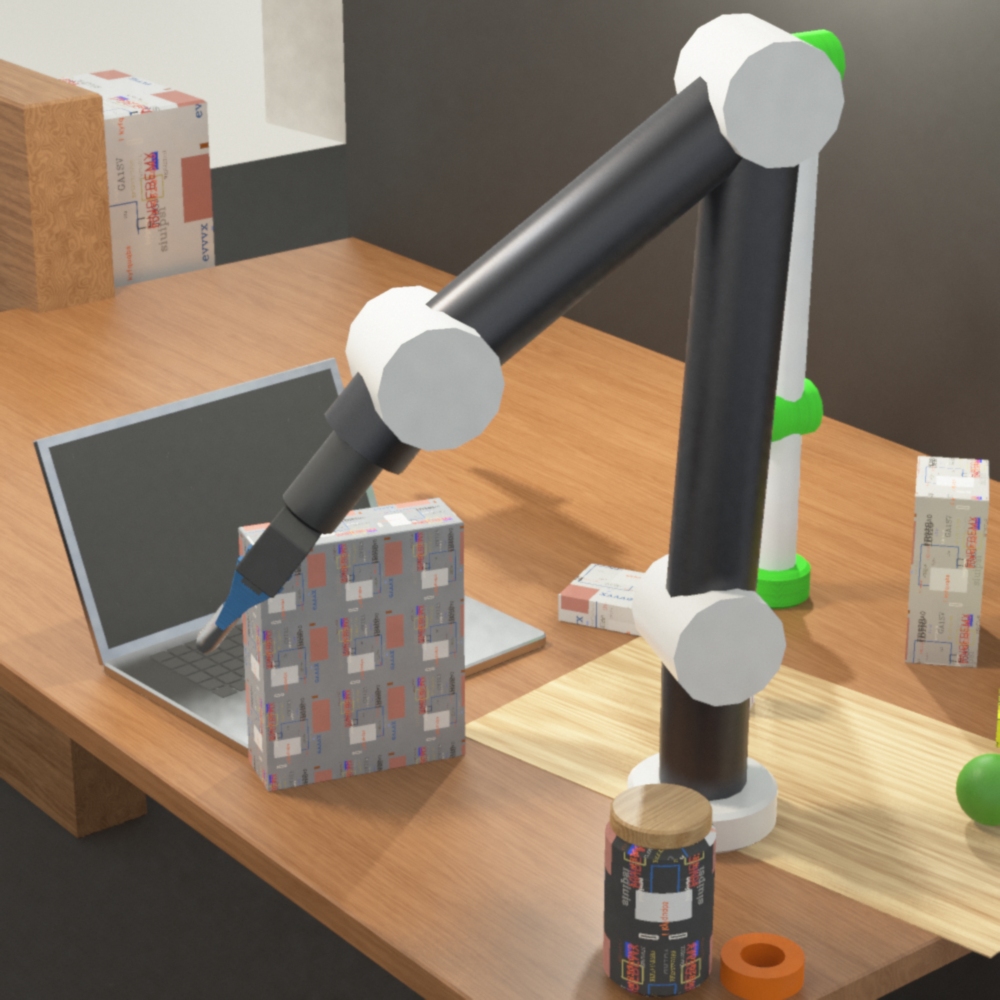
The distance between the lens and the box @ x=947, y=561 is 7.3 ft.
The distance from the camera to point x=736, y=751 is 6.4 ft.
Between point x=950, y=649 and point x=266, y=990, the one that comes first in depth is point x=950, y=649.
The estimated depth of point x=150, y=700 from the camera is 7.2 ft.
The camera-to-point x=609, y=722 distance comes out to 7.1 ft.
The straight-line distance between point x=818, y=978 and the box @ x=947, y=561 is 1.8 ft.
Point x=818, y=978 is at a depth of 5.9 ft.
